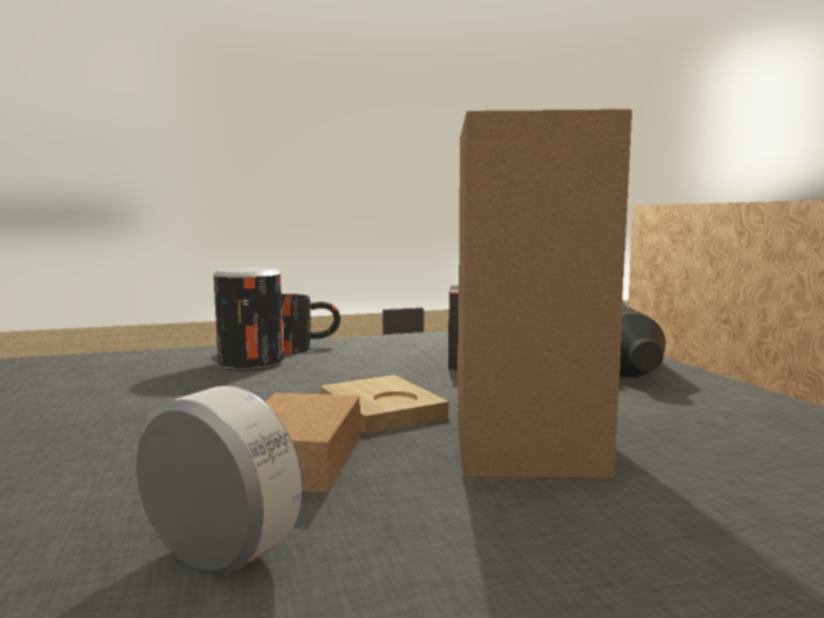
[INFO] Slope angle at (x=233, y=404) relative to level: 21°
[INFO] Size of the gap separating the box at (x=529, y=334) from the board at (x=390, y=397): 0.7 cm
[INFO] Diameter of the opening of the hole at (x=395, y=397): 3.9 cm
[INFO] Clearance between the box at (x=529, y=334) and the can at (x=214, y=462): 13.1 cm
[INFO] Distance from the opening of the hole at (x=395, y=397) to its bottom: 0.4 cm
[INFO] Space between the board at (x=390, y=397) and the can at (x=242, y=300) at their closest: 13.7 cm
